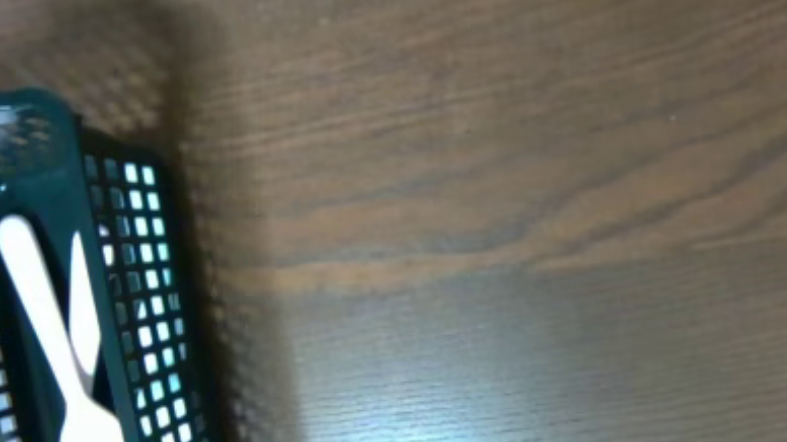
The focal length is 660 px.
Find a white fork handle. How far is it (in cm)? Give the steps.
Pixel: (17, 242)
Edges: (7, 218), (80, 401)
Apparent size = sqrt((80 - 7)^2 + (401 - 218)^2) = 197 px
True size ≈ 10.2 cm
Depth = focal length * true size / apparent size = 660 * 10.2 / 197 = 34.2 cm
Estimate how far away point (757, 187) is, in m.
0.297
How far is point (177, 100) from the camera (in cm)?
33.0
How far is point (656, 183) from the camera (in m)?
0.303
